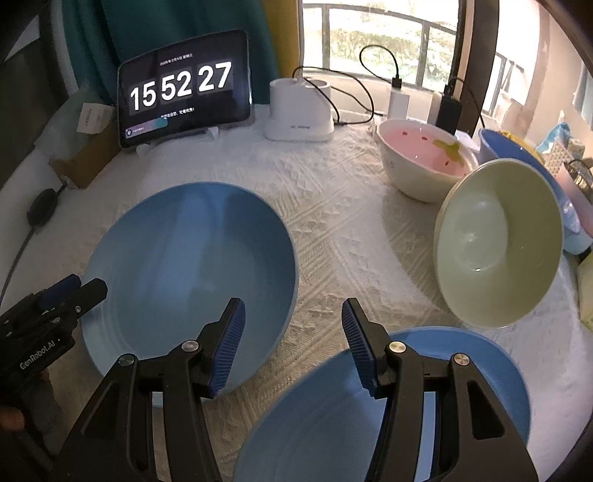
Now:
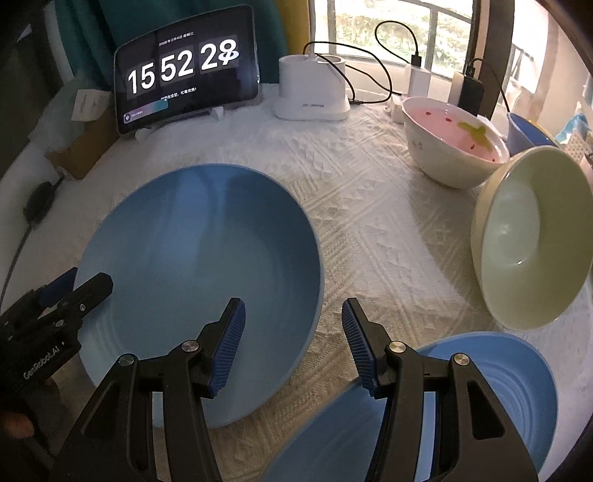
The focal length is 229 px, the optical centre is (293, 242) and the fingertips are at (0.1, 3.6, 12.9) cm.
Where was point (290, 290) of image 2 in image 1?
[271, 291]
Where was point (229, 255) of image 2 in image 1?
[224, 263]
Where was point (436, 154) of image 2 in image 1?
[405, 172]
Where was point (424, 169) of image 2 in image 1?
[398, 186]
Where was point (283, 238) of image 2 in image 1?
[267, 248]
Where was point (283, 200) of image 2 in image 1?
[269, 216]
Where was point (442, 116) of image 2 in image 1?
[418, 135]
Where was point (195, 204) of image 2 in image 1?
[193, 217]
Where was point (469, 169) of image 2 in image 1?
[436, 184]
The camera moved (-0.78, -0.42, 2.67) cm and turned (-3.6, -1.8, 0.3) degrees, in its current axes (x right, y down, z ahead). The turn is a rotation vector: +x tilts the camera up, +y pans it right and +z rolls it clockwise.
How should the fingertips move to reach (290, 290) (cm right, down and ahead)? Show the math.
Same point in image 1: (271, 291)
Lens distortion: small
Corrected for the turn = (271, 291) rotated by (3.6, 1.8, -0.3) degrees = (279, 276)
Disparity in y = 276 - 290 = -14 px
Pixels from centre = 276 - 242 = 34 px
Depth = (focal length * move down - pixels from centre * move ahead) / disparity = (229 * (-0.42) - 34 * 2.67) / (-14) = (-96.18 - 90.78) / (-14) = -186.96 / (-14) = 13.4 cm
Right of the camera = (x - centre x) * depth / focal length = (290 - 293) * 13.4 / 229 = -0.2 cm
Down from the camera = (y - centre y) * depth / focal length = (290 - 242) * 13.4 / 229 = 2.8 cm
From the fingertips = (right, down, depth) - fingertips = (-0.2, 2.8, 13.4) - (0.1, 3.6, 12.9) = (-0.3, -0.8, 0.5) cm
Is that point where the fingertips would close? maybe
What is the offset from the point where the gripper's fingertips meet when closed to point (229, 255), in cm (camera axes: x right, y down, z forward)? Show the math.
Same point in image 1: (224, 263)
Lens distortion: small
Corrected for the turn = (224, 263) rotated by (3.6, 1.8, -0.3) degrees = (232, 249)
Disparity in y = 249 - 255 = -6 px, too small to triangulate
Estimated depth ≈ 15.1 cm
Right of the camera = (x - centre x) * depth / focal length = (229 - 293) * 15.1 / 229 = -4.2 cm
Down from the camera = (y - centre y) * depth / focal length = (255 - 242) * 15.1 / 229 = 0.9 cm
From the fingertips = (right, down, depth) - fingertips = (-4.2, 0.9, 15.1) - (0.1, 3.6, 12.9) = (-4.3, -2.7, 2.2) cm
Is that point where the fingertips would close? no
